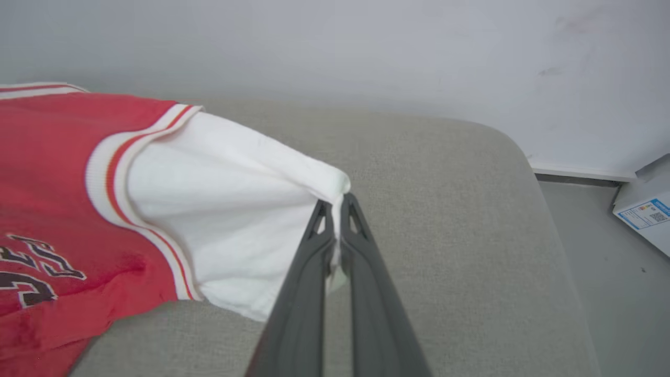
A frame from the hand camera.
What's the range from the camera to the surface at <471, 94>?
52.8 centimetres
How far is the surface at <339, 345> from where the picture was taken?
23.6 centimetres
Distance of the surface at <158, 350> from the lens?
22.3 centimetres
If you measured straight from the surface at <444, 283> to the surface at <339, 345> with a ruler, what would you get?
12.8 centimetres
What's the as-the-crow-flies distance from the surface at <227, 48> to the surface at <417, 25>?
34.7 centimetres
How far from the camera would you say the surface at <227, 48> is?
47.9 centimetres
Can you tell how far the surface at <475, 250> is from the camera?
29.5 centimetres
